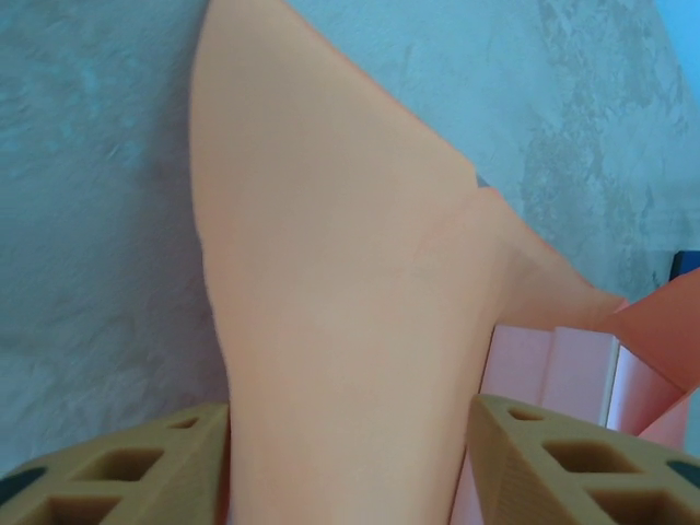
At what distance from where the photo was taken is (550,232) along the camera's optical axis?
0.310 metres

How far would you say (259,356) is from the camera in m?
0.163

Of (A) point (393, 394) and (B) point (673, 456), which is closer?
(B) point (673, 456)

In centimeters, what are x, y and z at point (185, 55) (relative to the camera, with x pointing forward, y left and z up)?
(14.4, 5.4, 7.0)

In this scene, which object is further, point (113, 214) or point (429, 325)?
point (429, 325)

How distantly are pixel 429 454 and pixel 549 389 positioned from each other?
0.073 m

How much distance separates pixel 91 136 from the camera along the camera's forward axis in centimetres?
12.7

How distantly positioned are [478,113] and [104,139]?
20.1 cm

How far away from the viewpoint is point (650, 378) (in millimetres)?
242

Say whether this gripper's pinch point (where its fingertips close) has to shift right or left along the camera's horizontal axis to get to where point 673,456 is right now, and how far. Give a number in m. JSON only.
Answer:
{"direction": "right", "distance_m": 0.049}

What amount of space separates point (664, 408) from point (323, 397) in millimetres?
223

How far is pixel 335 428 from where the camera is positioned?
0.187 meters

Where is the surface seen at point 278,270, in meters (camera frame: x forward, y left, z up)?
(0.168, 0.026, -0.004)

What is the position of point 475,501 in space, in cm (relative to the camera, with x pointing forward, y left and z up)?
(23.6, -7.2, -13.5)

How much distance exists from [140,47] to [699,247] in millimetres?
708

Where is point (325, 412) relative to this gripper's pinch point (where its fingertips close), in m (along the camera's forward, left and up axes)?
(0.090, 0.010, -0.032)

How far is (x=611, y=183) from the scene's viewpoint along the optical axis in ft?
1.252

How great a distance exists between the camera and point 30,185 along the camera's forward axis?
0.118 metres

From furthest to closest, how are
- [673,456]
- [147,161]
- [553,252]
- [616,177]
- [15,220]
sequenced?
[616,177]
[553,252]
[147,161]
[15,220]
[673,456]

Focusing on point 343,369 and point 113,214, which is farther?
point 343,369

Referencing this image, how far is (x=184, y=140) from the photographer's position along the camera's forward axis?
144mm

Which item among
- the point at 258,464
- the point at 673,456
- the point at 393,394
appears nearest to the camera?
the point at 673,456

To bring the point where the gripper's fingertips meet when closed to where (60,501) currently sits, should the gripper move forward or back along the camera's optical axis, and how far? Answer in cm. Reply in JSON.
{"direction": "back", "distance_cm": 3.5}

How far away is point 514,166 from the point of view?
0.276 m

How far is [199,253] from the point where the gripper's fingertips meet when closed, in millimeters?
83

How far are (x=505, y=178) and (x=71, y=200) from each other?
0.774 feet

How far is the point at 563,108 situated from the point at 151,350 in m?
0.325
